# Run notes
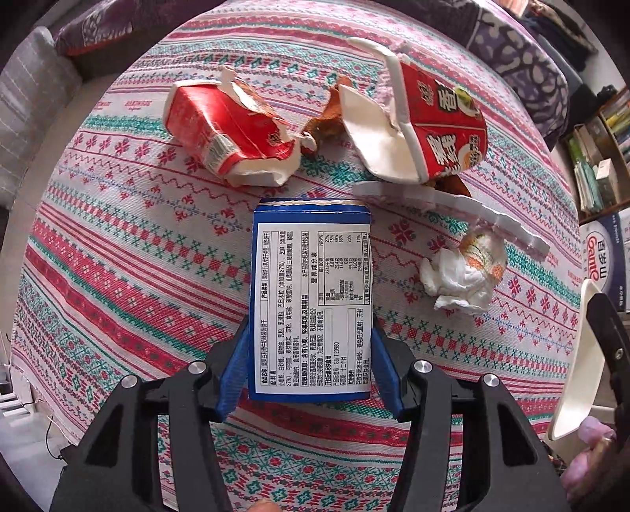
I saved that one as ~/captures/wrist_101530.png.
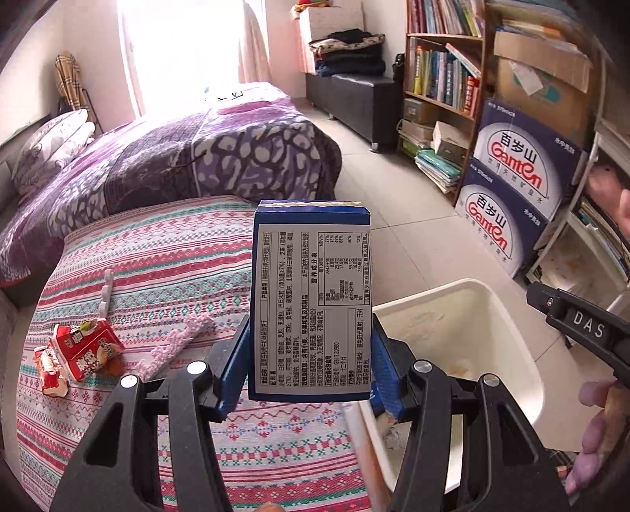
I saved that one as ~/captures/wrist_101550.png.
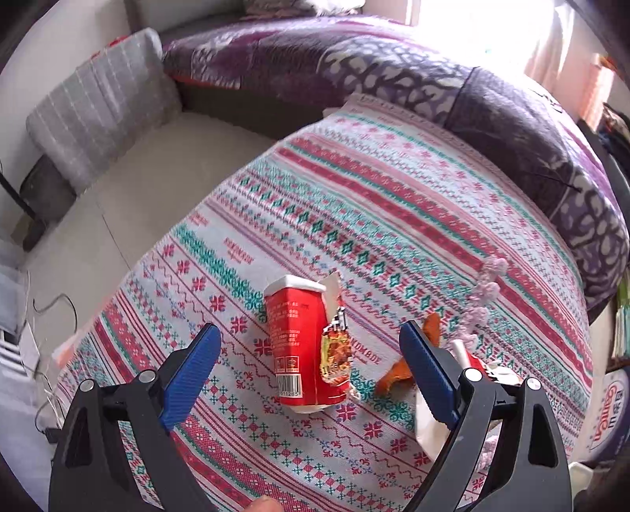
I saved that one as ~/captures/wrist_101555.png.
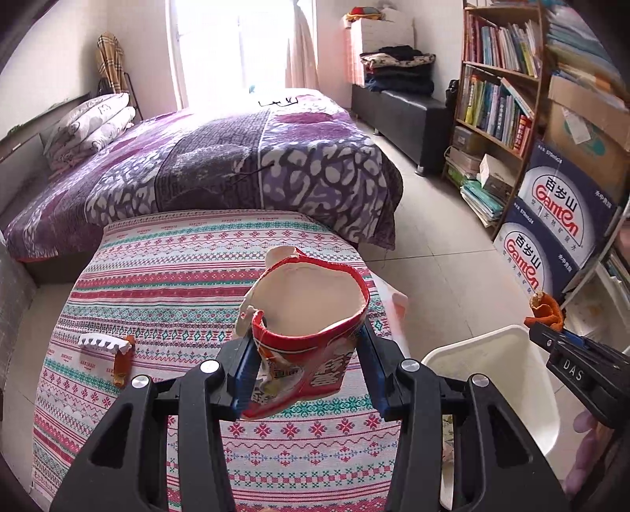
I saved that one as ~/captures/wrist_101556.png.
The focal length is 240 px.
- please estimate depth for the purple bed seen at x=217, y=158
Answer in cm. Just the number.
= 48
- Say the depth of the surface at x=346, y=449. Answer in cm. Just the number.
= 19
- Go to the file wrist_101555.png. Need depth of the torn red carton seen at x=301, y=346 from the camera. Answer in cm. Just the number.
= 15
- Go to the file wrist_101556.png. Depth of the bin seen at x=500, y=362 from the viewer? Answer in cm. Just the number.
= 29
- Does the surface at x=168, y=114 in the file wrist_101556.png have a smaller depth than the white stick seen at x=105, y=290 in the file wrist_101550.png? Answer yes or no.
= No
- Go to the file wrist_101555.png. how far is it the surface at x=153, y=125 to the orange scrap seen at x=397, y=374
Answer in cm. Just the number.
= 125
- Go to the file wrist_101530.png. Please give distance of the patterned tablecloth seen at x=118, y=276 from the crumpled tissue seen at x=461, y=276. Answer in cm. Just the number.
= 20
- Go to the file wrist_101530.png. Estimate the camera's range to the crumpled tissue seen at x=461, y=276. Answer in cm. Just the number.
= 11
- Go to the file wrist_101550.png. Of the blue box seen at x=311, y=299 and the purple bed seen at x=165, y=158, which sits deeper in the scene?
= purple bed
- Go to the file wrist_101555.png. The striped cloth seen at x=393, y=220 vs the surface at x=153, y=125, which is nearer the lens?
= striped cloth seen at x=393, y=220
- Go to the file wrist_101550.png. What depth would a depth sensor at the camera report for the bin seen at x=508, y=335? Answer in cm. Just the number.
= 23
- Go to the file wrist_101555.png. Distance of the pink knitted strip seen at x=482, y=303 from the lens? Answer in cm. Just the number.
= 18
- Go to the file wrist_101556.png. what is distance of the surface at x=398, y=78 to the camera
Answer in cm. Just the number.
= 125
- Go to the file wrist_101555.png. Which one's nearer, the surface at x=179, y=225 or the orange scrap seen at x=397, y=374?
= orange scrap seen at x=397, y=374
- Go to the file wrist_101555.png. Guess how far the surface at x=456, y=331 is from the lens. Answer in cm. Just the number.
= 18
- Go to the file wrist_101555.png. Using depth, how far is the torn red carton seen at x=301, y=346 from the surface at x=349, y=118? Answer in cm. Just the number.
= 35
